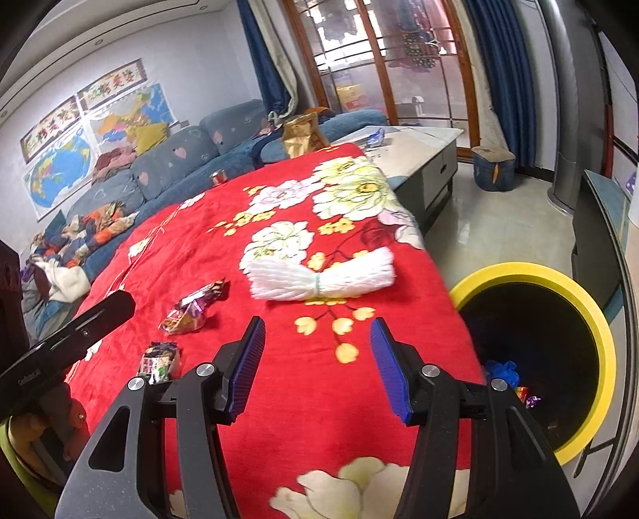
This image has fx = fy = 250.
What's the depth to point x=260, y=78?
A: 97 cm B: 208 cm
B: 208 cm
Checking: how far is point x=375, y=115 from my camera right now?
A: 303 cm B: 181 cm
B: 181 cm
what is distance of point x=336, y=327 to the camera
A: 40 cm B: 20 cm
B: 20 cm
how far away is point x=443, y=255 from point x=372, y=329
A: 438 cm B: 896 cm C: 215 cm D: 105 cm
D: 105 cm
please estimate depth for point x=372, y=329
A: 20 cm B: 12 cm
B: 12 cm
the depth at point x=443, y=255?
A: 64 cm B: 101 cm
B: 101 cm
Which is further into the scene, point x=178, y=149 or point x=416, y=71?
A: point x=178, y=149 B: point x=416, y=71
A: point x=178, y=149
